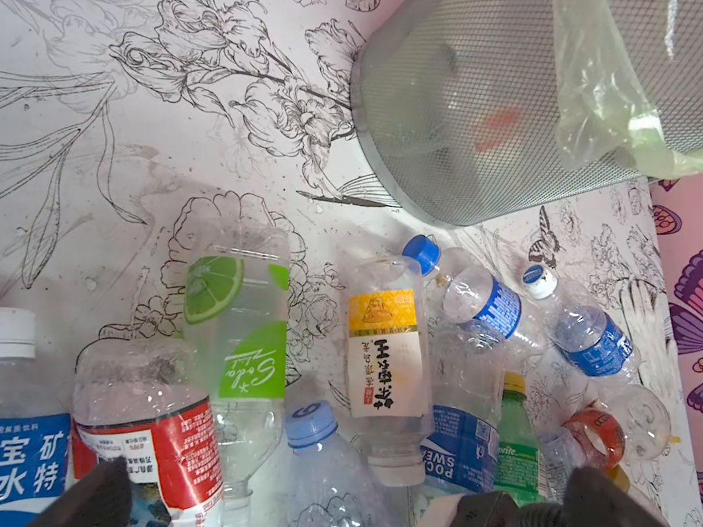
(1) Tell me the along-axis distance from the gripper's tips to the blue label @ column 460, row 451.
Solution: Around 6.3 inches forward.
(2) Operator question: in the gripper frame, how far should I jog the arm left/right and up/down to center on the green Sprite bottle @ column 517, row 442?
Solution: Aligning the claw with the green Sprite bottle @ column 517, row 442 in the end effector's frame takes 5.5 inches right and 8.7 inches down.
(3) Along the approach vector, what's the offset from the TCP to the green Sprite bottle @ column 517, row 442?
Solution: 7.7 inches from the fingertips.
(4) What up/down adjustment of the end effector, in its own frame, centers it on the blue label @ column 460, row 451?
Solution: The gripper's vertical error to the blue label @ column 460, row 451, expressed in its own frame, is 7.3 inches down.
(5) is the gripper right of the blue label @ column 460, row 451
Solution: no
